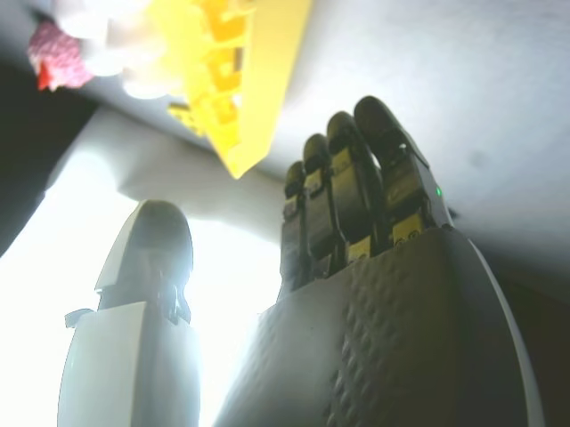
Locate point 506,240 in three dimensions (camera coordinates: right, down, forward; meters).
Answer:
(0.196, 0.018, 0.276)

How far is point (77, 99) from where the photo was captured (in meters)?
0.47

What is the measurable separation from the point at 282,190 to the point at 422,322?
1.190ft

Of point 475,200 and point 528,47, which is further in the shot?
point 475,200

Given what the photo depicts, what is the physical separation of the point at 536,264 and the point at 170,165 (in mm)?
471

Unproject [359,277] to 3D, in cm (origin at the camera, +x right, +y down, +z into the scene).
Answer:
(1.5, 1.4, 7.4)

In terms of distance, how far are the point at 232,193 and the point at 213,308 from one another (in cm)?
15.9

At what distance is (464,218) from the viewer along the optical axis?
273 mm

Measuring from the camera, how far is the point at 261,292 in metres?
0.38

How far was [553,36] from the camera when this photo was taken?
12.0 centimetres

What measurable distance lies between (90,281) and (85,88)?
0.946 feet

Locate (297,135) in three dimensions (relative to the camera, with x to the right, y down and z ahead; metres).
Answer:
(-0.005, -0.084, 0.283)

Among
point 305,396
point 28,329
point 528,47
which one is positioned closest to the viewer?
point 305,396

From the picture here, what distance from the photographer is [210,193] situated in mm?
417

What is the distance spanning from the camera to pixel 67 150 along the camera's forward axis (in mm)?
438

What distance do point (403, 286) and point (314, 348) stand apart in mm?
27

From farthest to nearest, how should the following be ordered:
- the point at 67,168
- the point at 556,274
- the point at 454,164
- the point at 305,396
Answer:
the point at 67,168, the point at 556,274, the point at 454,164, the point at 305,396

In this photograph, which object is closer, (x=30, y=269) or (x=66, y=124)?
(x=30, y=269)

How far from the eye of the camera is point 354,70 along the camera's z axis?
7.27 inches

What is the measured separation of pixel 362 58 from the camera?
0.570ft

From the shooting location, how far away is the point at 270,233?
0.39 metres

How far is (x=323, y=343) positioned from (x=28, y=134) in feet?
2.01

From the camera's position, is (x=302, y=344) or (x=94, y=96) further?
(x=94, y=96)
